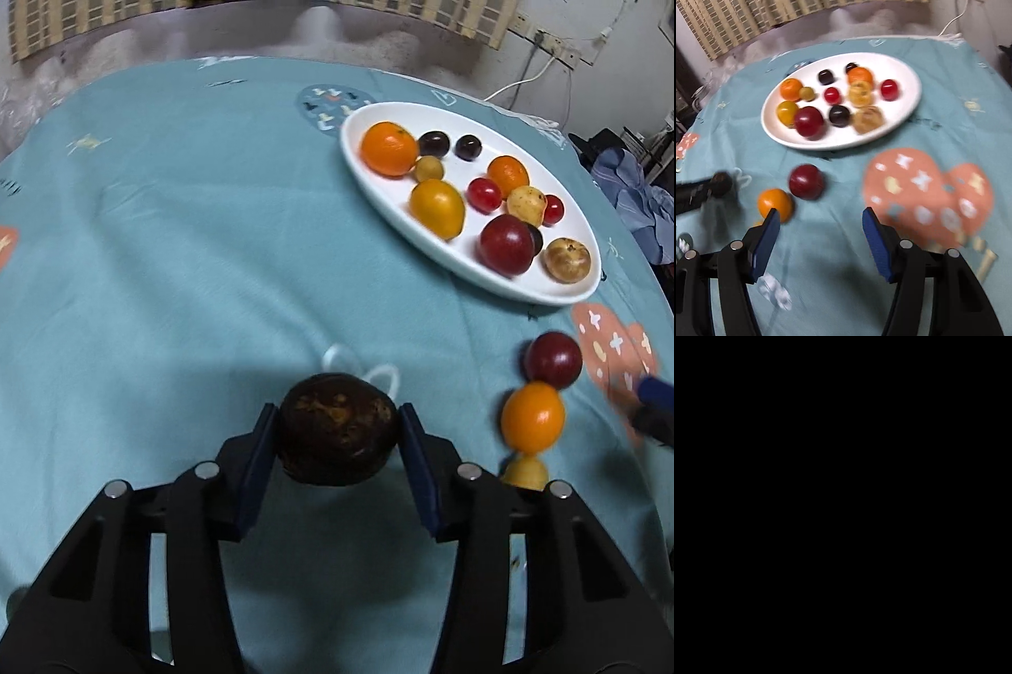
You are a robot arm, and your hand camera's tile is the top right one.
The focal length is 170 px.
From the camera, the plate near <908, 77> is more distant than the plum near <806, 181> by 2.3 in.
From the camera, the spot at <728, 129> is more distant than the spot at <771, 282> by 6.5 in.
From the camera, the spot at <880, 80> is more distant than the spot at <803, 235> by 3.9 in.
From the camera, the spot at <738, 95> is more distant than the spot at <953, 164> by 9.1 in.
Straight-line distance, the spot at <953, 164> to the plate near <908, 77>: 5.9 in.
